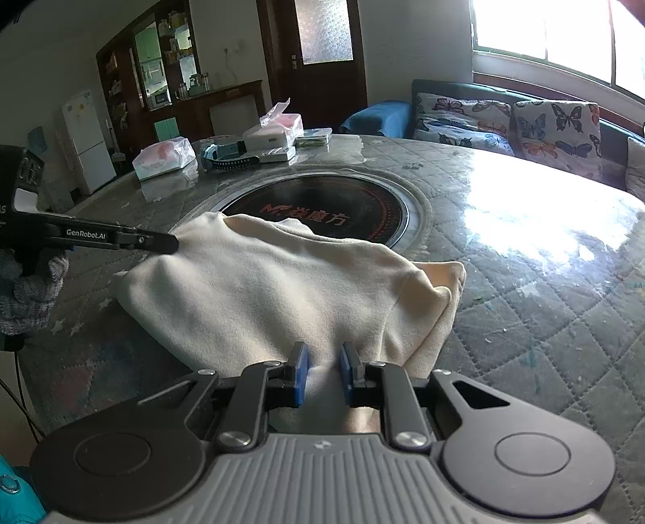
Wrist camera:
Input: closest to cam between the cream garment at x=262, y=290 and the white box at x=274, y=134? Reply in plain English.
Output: Between the cream garment at x=262, y=290 and the white box at x=274, y=134, the one more in the foreground is the cream garment.
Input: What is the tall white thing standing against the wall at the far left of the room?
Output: A refrigerator
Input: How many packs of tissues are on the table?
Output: Two
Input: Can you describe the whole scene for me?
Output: A cream piece of fabric lies bunched on a table with a grey quilted-pattern cover, next to a round black hob set into the tabletop. Tissue packs and a few small items sit at the back of the table, and black gripper jaws with blue tips reach in from the front. Behind are a blue sofa with butterfly-print cushions, a bright window, a dark wooden door and a white fridge.
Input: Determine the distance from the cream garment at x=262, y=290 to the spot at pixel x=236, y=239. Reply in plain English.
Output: Measured in 3D, the distance from the cream garment at x=262, y=290 to the spot at pixel x=236, y=239 is 0.089 m.
